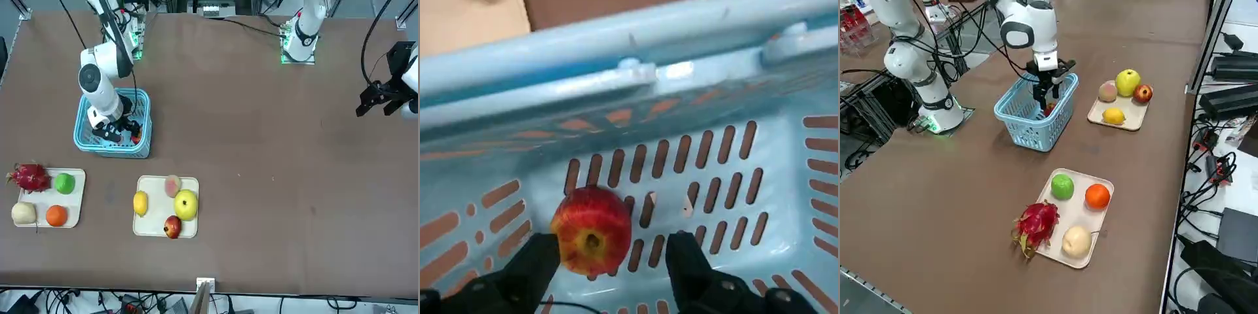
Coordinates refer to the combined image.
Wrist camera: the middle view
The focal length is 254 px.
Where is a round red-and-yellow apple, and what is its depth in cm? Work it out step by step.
Pixel: (590, 231)
Edge pixels: (586, 186), (597, 275)
Apparent size = √((597 − 586)² + (275 − 186)²) = 90 px
Physical size ≈ 7.2 cm
Distance from the camera = focal length × physical size ÷ apparent size = 254 × 7.2 ÷ 90 = 20.3 cm
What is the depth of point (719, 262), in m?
0.263
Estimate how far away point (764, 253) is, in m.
0.262
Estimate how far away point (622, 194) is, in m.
0.249
